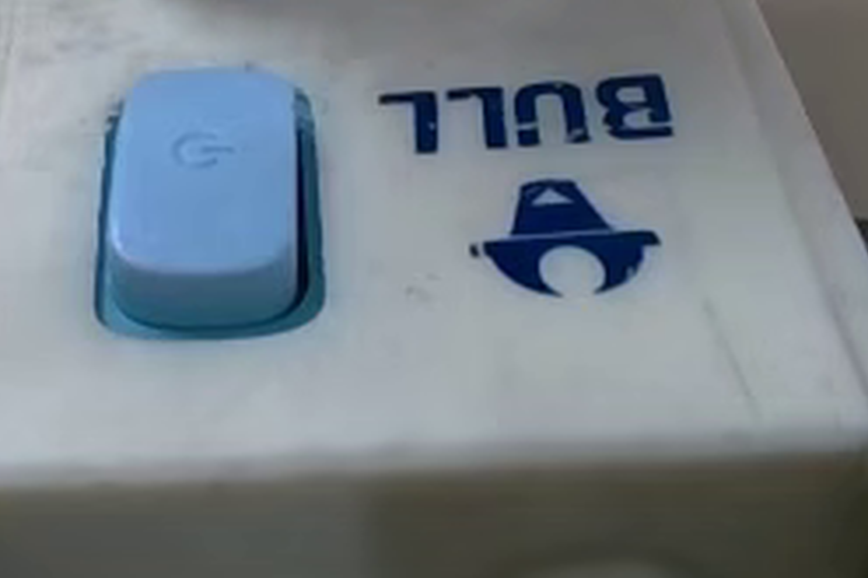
The width across the pale blue switch works out to 1.1 cm.
In the real scene, the power strip located at (x=596, y=397) and the pale blue switch located at (x=208, y=152) are separated by 2.5 cm, point to point.
